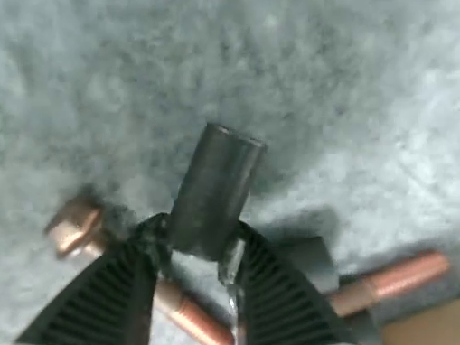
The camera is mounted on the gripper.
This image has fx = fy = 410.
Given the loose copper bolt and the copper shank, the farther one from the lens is the copper shank.
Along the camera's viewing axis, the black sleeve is 107 millimetres out.
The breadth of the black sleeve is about 18 millimetres.
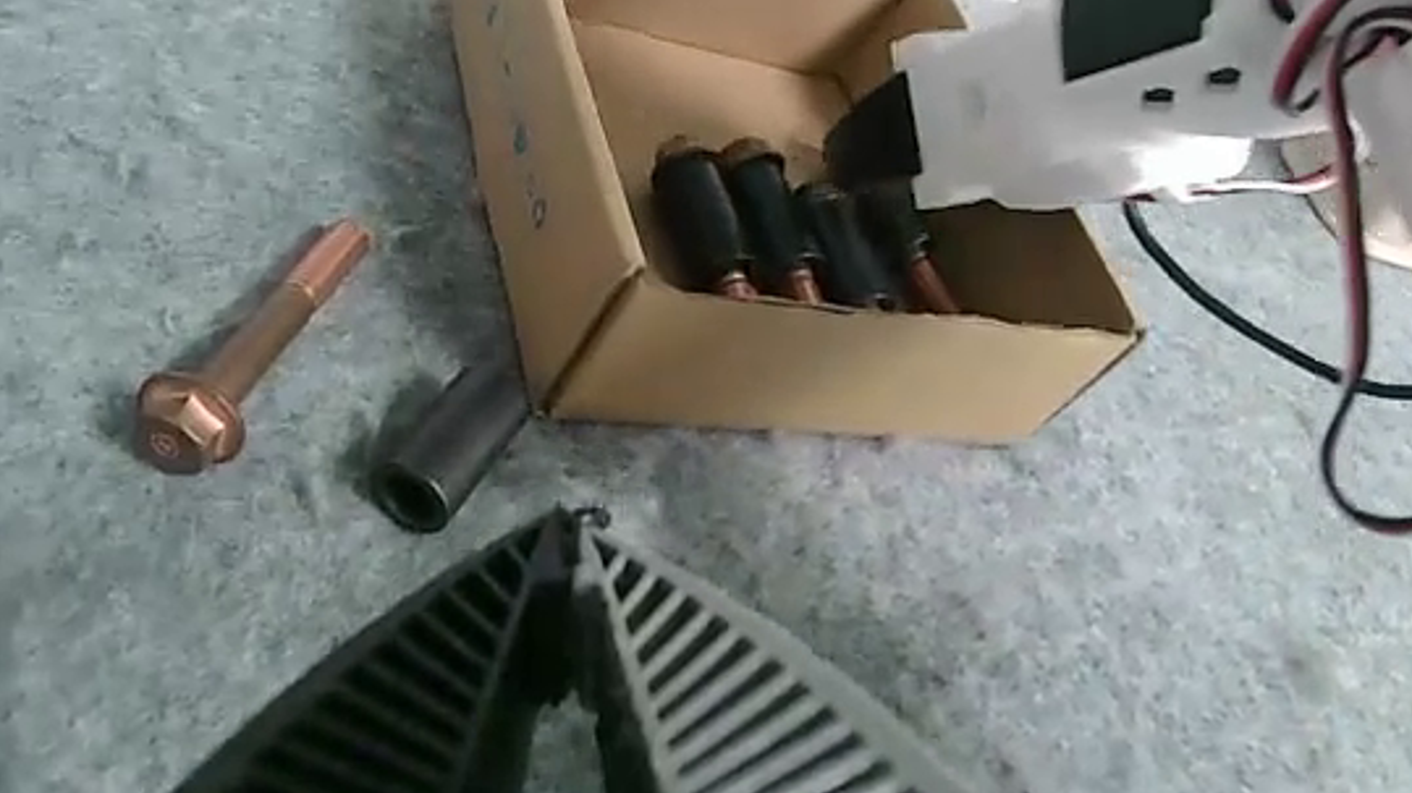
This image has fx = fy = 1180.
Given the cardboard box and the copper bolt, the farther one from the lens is the cardboard box.
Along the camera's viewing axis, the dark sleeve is 230 millimetres out.
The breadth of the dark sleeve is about 19 millimetres.
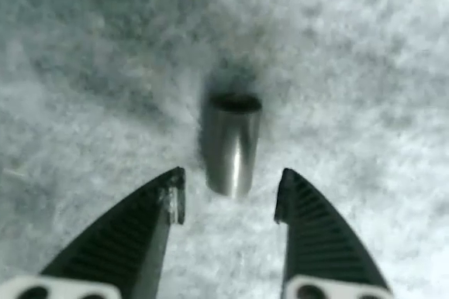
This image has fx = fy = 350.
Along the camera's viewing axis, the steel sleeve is 121 millimetres out.
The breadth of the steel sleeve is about 21 millimetres.
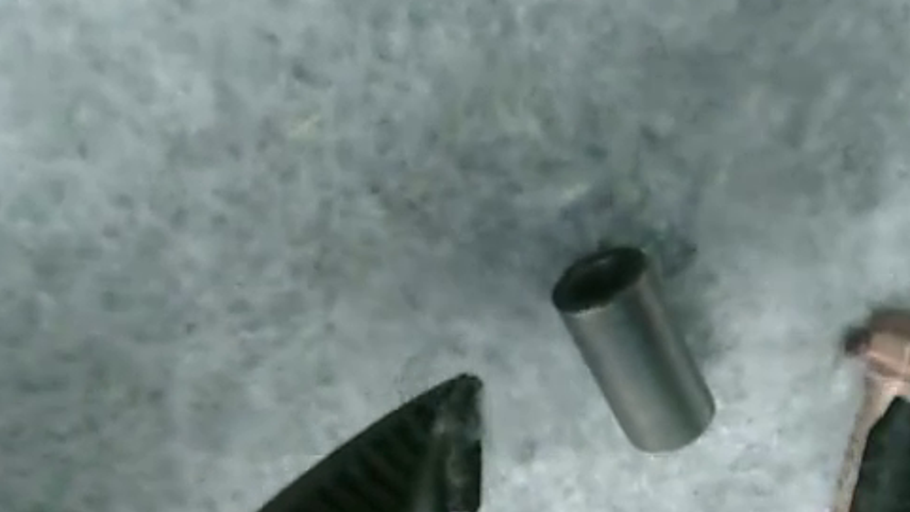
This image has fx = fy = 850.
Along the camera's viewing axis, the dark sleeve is 145 millimetres out.
